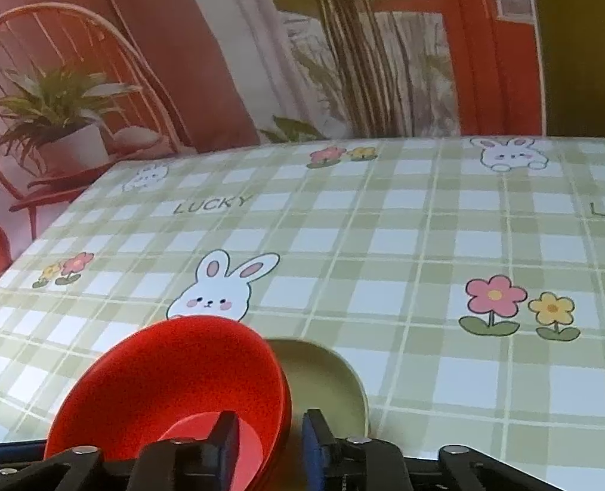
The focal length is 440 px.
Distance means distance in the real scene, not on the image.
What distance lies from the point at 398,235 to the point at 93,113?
22.26 inches

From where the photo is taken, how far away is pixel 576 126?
478 millimetres

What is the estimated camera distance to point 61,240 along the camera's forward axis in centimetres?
53.7

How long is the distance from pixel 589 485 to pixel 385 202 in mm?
296

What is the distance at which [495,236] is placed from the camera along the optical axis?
0.335 m

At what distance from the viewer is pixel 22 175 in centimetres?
77.3

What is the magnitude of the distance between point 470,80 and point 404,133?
0.124m

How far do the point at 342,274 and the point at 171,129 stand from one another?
469 mm

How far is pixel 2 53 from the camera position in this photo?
579 mm

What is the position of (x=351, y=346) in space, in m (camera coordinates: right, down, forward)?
(0.032, 0.065, 0.285)

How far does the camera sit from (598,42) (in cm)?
40.9

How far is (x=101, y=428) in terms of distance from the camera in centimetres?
18.2

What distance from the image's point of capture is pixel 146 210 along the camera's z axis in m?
0.528

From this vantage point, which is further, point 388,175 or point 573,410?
point 388,175

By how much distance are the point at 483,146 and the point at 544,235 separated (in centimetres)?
17.3

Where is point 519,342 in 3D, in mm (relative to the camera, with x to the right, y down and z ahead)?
(136, 55, 252)

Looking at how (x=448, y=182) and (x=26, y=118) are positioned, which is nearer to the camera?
(x=448, y=182)

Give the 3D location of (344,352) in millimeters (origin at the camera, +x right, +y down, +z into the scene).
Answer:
(27, 68, 282)

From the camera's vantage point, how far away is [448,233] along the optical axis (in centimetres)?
35.2

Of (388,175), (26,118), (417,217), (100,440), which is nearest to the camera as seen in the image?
(100,440)

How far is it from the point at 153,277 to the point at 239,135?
0.334 metres

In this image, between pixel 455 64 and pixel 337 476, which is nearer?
pixel 337 476

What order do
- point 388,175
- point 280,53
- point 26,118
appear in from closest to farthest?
1. point 388,175
2. point 280,53
3. point 26,118
